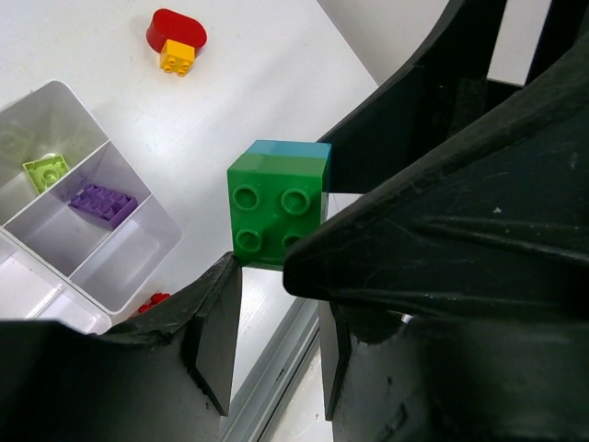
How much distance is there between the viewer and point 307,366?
0.466m

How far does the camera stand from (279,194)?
120mm

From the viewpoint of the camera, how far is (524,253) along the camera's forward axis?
77mm

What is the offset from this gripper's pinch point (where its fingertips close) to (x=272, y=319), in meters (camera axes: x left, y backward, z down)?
(0.021, -0.305, 0.102)

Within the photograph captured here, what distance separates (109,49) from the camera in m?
0.396

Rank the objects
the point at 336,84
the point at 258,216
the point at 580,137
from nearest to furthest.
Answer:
1. the point at 580,137
2. the point at 258,216
3. the point at 336,84

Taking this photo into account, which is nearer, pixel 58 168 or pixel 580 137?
pixel 580 137

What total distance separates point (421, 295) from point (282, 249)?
0.058 meters

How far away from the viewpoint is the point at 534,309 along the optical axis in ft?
0.278

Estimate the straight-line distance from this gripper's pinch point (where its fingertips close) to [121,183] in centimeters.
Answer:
23.1

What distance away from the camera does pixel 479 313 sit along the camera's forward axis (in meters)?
0.087

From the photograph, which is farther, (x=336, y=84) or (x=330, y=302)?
(x=336, y=84)

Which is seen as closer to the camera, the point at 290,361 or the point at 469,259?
the point at 469,259

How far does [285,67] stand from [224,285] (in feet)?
1.648

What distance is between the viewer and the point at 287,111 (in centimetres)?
52.9

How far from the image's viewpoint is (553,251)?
7.5 centimetres

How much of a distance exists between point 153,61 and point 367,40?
1.366 feet

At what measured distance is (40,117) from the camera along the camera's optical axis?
26.5 centimetres

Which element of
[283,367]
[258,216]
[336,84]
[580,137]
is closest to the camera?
[580,137]

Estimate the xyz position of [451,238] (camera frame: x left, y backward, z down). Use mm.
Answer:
(-34, -78, 3)

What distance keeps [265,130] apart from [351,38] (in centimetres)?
32.2

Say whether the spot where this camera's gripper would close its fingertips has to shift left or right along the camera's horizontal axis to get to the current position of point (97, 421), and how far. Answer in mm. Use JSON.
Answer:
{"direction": "left", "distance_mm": 19}

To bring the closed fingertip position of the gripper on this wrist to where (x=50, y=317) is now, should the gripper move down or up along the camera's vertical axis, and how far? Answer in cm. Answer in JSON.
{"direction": "down", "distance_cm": 6.6}

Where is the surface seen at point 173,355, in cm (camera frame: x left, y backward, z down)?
(2.2, -6.4, 2.3)

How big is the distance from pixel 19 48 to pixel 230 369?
399mm

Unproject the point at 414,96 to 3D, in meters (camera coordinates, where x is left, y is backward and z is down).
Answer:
(-0.047, -0.140, -0.050)

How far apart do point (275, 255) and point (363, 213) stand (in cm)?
5.9
